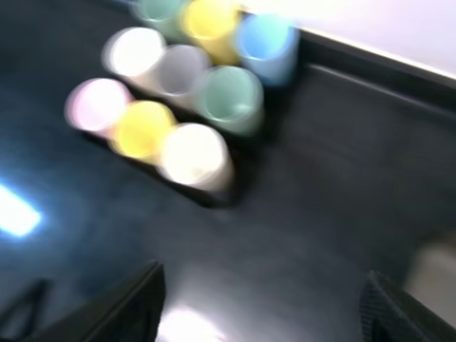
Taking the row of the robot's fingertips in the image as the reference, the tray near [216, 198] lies above it.
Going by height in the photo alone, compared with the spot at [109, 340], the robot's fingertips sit higher.
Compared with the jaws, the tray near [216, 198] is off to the left.
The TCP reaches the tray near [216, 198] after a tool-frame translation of 67 mm to the left, 151 mm down and 283 mm forward.
